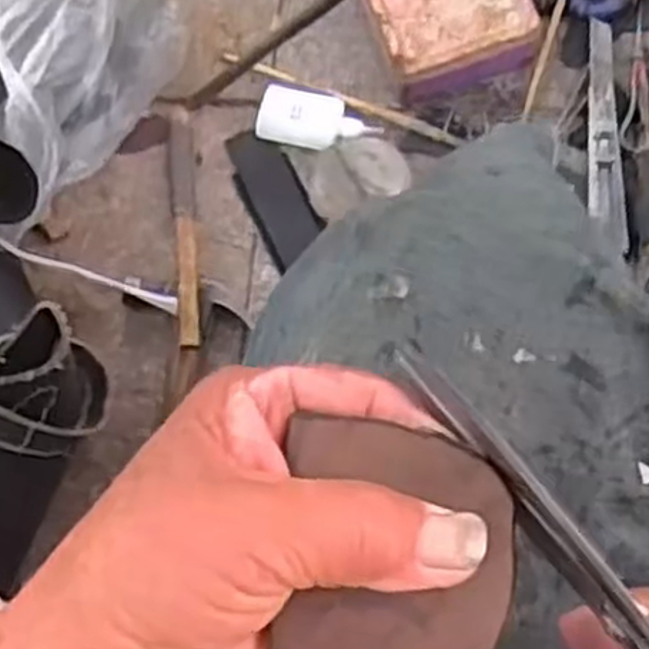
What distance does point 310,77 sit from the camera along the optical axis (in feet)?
2.666

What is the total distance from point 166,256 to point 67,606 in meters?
0.547

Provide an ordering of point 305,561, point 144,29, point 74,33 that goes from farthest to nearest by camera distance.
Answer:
point 144,29, point 74,33, point 305,561

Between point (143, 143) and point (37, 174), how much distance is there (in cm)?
12.5

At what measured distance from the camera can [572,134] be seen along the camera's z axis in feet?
2.535

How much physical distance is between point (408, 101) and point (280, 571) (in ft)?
2.003

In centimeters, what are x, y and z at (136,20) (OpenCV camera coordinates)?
(-14.0, -22.7, 76.5)

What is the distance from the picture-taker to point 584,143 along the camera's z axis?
0.765m

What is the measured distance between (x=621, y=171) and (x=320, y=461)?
56.8 centimetres

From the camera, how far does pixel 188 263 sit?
29.46 inches

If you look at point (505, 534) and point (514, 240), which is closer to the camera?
point (505, 534)

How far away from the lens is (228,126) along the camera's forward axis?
0.809 metres

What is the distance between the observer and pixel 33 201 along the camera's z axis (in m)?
0.695

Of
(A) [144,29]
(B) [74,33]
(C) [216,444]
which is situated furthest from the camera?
(A) [144,29]

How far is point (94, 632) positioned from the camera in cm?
22.7

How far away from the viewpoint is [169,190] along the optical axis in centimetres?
79.4

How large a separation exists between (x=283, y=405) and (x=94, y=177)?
59.0cm

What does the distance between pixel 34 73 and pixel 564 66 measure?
395 mm

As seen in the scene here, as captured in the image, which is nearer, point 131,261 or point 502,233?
point 502,233

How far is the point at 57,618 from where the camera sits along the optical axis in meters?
0.231

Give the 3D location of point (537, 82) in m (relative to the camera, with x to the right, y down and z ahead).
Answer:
(0.165, -0.187, 0.780)

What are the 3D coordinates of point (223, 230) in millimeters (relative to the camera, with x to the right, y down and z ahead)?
(-76, -71, 771)

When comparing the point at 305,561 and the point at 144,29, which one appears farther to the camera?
the point at 144,29
